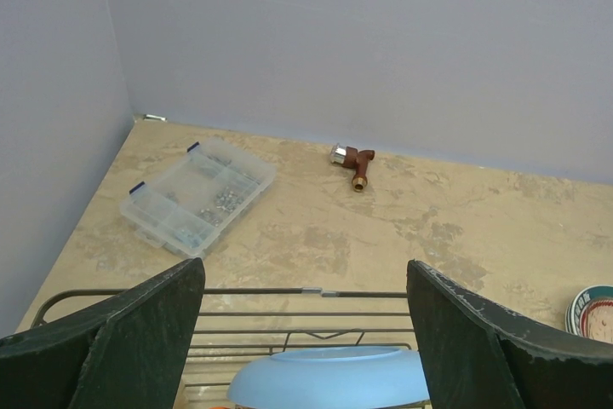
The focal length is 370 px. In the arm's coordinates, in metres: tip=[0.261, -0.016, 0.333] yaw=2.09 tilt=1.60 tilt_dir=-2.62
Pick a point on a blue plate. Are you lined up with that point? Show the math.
Blue plate: pixel (346, 377)
Going straight down, the gripper lands at: (274, 393)
Offset right in the image: about 0.051 m
Offset up in the image: about 0.010 m
Image right, in the arm's axes = (cos(yaw), sin(yaw)) = (cos(2.09), sin(2.09)) = (-0.496, 0.868)
Image up, in the arm's axes = (-sin(yaw), cos(yaw)) = (-0.868, -0.496)
Move = offset right * image right + offset up * image up = 0.051 * (-0.496, 0.868) + 0.010 * (-0.868, -0.496) = (-0.034, 0.039) m
Target = tip + move = (0.261, -0.016) + (-0.034, 0.039) = (0.227, 0.023) m
Distance to move = sqrt((-0.034)^2 + 0.039^2) = 0.052 m
Lined up (within 0.02 m)? 0.052 >= 0.02, so no
